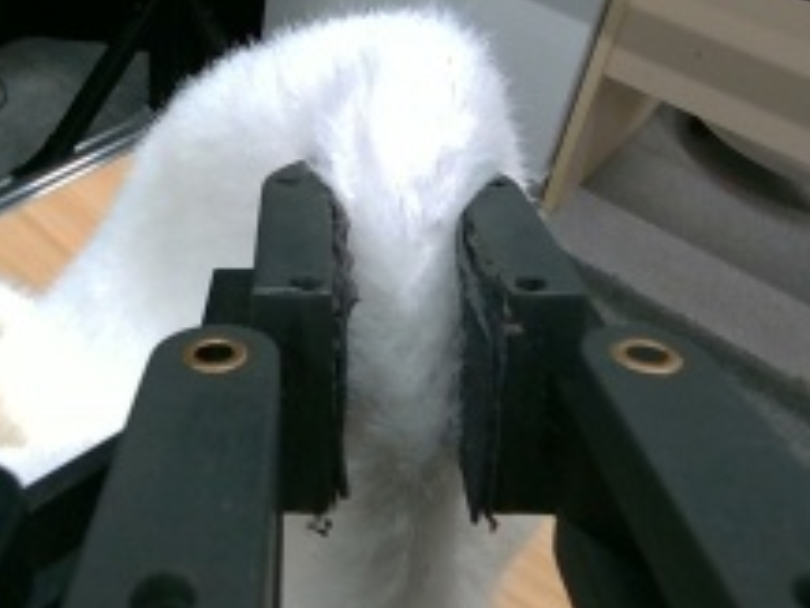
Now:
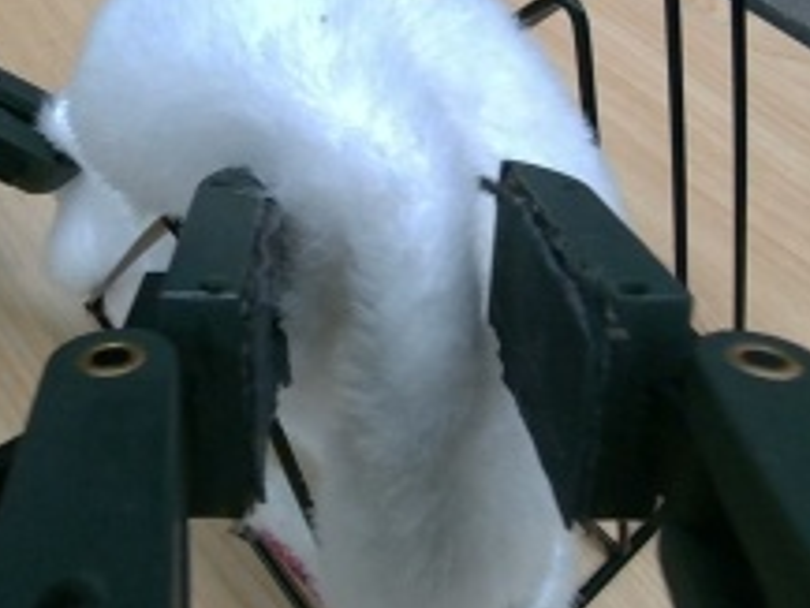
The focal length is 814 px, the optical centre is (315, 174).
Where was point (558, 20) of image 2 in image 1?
hidden
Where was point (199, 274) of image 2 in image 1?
on the gripper
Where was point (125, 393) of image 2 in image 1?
on the gripper
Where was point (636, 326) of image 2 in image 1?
on the gripper
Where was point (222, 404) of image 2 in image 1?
on the gripper
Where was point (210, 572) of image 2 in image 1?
out of view
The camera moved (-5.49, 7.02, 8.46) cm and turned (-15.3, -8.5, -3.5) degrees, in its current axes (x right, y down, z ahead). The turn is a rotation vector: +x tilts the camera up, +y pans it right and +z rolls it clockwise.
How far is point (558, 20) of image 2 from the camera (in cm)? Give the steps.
In image 1: hidden, so can't triangulate
Estimated depth ~ 42.5 cm
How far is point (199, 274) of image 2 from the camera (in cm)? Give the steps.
In image 1: it moves with the camera, so can't triangulate
Estimated depth ~ 7.8 cm
